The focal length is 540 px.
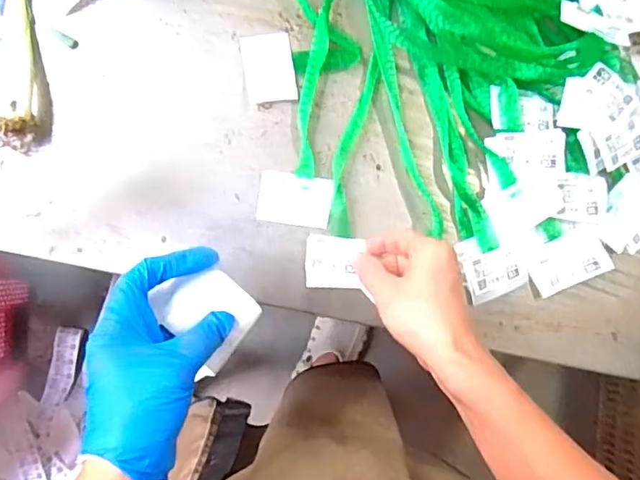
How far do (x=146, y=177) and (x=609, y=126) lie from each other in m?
0.387

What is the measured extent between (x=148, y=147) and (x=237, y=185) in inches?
3.20

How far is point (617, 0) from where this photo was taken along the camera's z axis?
0.496m

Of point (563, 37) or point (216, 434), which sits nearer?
point (563, 37)

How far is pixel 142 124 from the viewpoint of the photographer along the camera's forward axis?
0.443 m

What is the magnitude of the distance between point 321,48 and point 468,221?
0.189 meters

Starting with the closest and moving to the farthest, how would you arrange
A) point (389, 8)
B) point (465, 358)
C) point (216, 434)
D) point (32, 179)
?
point (465, 358), point (32, 179), point (389, 8), point (216, 434)

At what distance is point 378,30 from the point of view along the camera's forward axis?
18.13 inches

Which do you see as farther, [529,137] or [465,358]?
[529,137]

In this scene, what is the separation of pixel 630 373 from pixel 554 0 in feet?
1.079

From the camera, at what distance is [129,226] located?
438mm

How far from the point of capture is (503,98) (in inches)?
17.96

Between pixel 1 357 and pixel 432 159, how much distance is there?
1.057 meters

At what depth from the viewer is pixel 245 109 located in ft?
1.481

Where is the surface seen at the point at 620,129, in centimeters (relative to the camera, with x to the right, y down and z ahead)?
(25.0, -9.3, 47.3)

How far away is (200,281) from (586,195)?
1.085ft

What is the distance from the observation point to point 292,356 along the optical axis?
4.102 ft

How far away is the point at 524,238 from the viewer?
1.552 feet

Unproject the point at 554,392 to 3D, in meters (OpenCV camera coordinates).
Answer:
(0.561, 0.365, 1.344)

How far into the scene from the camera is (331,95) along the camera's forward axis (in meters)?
0.461

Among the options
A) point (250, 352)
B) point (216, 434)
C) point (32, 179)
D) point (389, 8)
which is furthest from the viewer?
point (250, 352)

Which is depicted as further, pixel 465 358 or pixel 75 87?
pixel 75 87

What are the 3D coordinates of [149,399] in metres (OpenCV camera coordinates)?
(-0.094, 0.088, 0.294)
